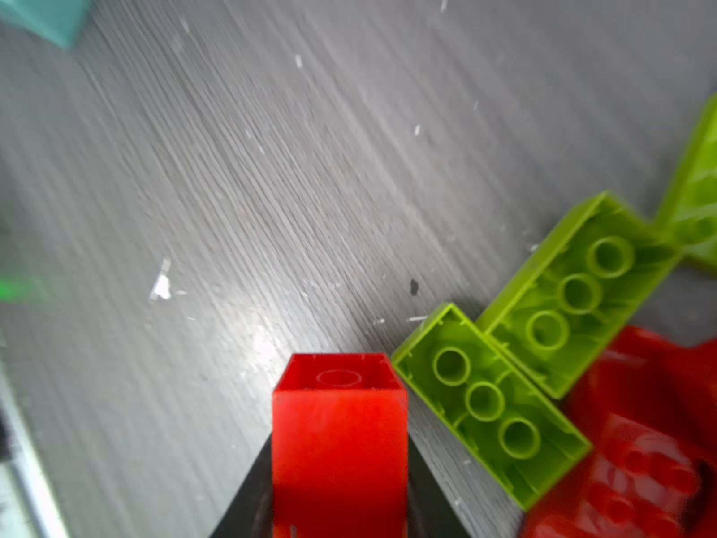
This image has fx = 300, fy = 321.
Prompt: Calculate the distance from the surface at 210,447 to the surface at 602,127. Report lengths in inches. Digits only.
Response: 8.8

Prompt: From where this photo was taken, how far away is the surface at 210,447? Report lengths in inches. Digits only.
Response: 5.6

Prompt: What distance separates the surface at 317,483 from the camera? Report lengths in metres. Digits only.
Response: 0.068

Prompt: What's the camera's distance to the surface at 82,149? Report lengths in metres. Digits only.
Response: 0.159

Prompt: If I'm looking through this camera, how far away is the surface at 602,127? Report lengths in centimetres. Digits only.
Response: 13.5

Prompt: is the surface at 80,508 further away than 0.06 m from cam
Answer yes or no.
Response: Yes

